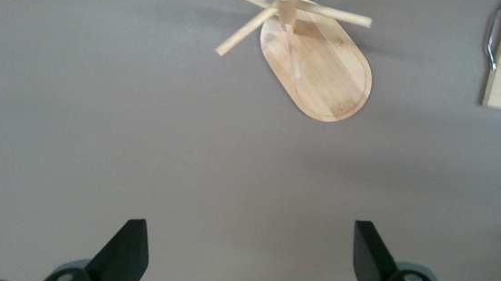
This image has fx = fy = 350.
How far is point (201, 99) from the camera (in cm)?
61.3
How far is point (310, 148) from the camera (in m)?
0.614
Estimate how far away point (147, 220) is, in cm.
64.4
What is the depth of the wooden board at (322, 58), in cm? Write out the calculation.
Actual size ~ 13.6 cm
Opposite edges: (283, 86), (350, 39)
Size in the image = sqrt((350 - 283)**2 + (86 - 39)**2) = 82 px
Depth = focal length * actual size / size in the image = 350 * 13.6 / 82 = 58.0 cm
